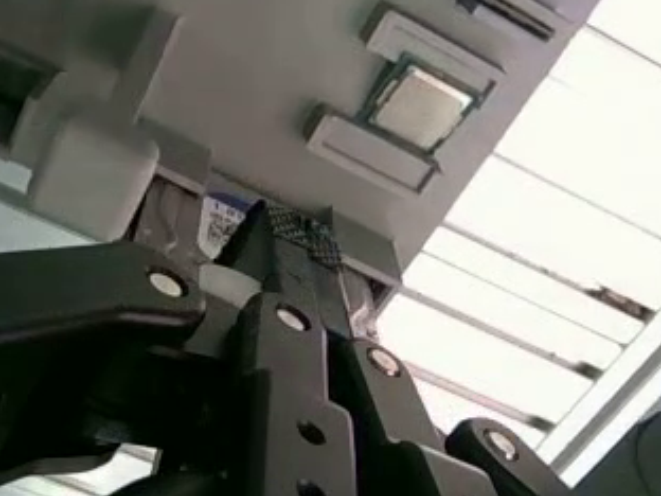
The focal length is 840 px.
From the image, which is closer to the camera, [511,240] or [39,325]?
[39,325]

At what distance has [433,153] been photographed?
0.374 meters

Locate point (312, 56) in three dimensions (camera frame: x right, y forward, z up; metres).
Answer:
(-0.008, 0.351, 0.078)

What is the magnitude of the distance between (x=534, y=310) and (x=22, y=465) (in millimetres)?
357

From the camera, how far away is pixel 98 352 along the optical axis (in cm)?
10.1

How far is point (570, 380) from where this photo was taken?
449mm

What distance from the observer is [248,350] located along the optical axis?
11.0cm

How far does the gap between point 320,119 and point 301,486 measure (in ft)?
0.922

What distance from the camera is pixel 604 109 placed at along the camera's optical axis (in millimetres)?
380

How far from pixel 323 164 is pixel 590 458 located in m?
0.234

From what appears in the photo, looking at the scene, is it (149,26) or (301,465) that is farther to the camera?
(149,26)

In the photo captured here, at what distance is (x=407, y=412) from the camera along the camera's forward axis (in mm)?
118

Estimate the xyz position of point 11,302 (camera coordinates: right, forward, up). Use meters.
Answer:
(-0.035, 0.090, -0.006)

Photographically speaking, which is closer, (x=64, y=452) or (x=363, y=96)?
(x=64, y=452)

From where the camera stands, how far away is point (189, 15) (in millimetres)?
341

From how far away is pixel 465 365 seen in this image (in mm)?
442

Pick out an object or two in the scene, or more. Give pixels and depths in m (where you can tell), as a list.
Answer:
- chip [422,104]: 0.355 m
- disk [221,215]

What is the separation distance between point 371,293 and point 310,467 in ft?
0.899
